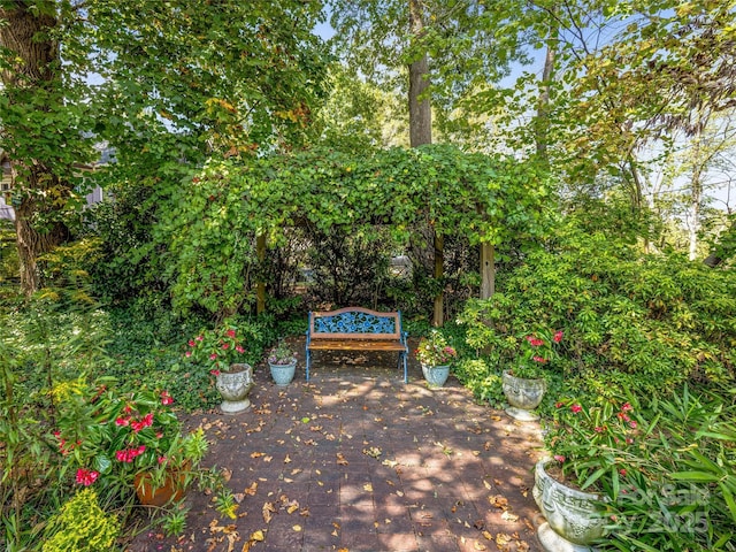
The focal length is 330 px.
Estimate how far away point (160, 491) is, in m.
2.330
